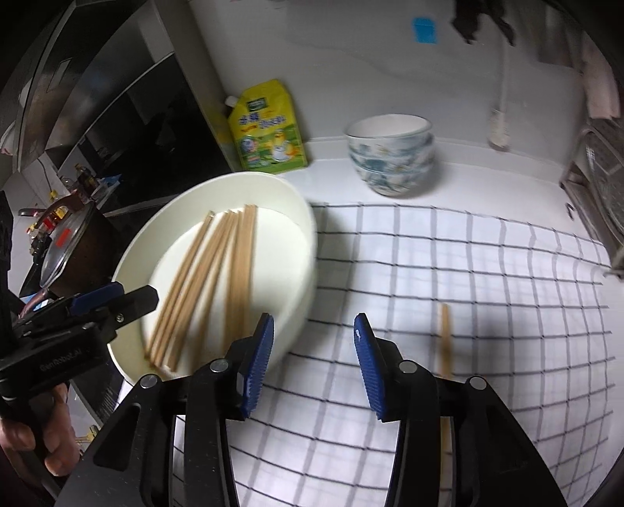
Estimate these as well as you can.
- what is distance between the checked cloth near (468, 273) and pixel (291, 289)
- 7.9 inches.
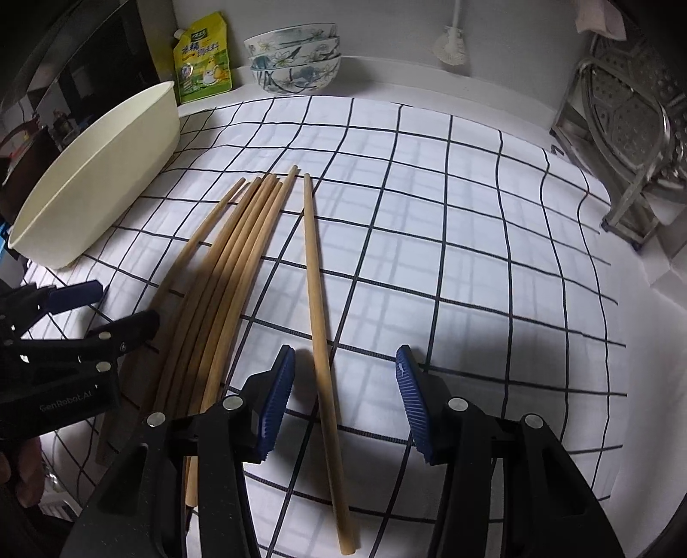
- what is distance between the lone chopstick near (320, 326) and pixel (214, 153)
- 8.4 inches.
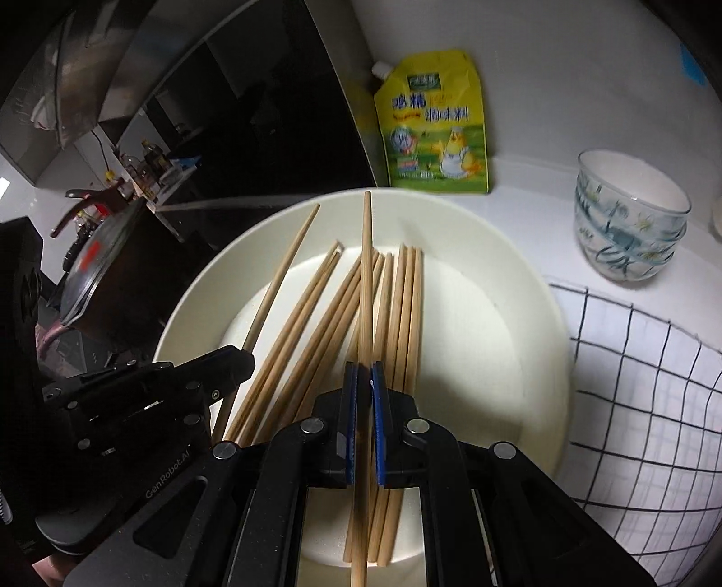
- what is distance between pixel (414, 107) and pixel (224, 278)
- 10.7 inches.
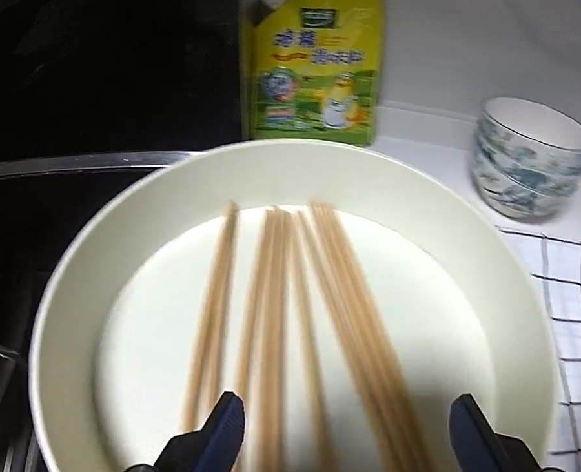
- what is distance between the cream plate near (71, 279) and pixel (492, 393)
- 10.7 inches.
